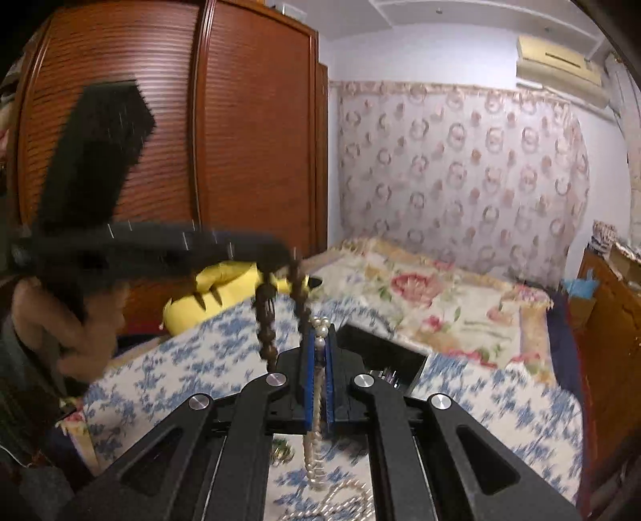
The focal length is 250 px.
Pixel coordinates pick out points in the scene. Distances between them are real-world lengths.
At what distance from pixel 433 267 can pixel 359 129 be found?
1459 millimetres

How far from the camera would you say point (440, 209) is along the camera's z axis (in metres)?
1.823

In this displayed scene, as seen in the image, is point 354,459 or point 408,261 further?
point 408,261

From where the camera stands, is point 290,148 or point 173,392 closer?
point 173,392

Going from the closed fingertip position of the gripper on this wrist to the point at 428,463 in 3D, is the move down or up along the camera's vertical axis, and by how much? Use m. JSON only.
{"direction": "down", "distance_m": 0.021}

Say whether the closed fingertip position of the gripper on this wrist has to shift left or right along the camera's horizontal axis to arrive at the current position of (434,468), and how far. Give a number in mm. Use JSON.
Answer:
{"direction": "right", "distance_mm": 31}

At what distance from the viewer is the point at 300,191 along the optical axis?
1289mm

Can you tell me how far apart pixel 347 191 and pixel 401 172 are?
572 mm

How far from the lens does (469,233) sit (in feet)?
5.690

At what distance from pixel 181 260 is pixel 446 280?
1.287 m

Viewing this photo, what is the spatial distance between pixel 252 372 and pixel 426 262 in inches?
50.14

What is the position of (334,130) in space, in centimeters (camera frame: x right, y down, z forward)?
(14.0, -132.8, 207.8)

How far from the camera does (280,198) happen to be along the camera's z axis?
1188mm

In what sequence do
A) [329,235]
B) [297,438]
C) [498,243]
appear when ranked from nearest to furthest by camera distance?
[297,438] < [498,243] < [329,235]

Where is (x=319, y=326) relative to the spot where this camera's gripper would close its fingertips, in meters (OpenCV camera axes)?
(-0.001, -0.010, -0.012)

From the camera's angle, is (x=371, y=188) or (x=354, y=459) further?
(x=371, y=188)

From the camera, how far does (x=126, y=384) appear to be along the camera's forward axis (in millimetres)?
270

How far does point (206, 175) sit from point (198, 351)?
0.708 m

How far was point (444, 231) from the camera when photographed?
1868 mm

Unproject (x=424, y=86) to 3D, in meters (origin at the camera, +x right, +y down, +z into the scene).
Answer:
(0.866, -1.519, 1.480)

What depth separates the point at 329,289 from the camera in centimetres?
104.9

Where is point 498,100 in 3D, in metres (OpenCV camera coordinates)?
(1.379, -1.315, 1.171)

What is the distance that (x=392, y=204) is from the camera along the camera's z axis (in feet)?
6.779

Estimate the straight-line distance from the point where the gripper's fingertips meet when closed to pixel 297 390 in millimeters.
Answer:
53

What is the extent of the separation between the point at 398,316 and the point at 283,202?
0.778 metres

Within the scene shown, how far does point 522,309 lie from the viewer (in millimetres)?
864

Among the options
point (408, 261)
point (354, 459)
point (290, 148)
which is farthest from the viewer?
point (408, 261)
